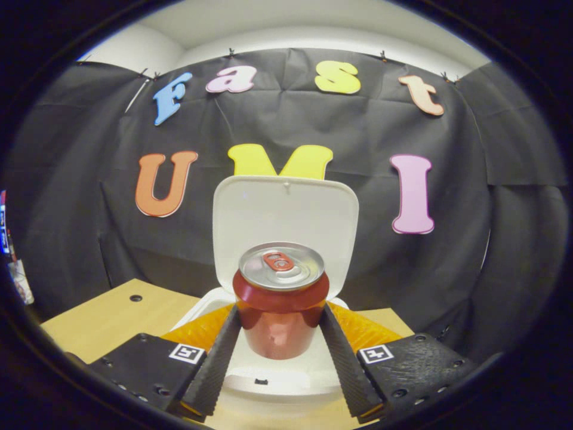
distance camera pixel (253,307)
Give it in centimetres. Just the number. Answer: 9.6
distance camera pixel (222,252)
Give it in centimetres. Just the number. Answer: 24.8
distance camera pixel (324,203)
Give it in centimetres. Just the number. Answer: 23.4
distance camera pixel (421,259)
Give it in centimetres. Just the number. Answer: 54.8
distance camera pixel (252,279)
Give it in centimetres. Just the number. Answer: 9.8
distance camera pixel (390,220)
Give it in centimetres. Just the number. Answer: 55.0
